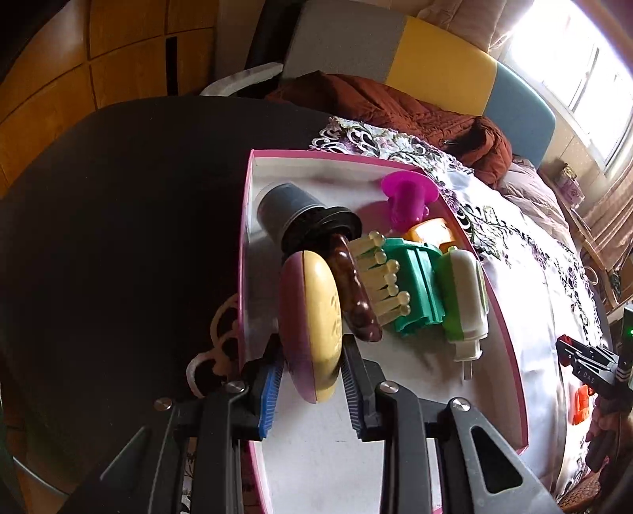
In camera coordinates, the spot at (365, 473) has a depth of 11 cm.
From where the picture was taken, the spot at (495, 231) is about 26 cm away.
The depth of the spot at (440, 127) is 50 cm.
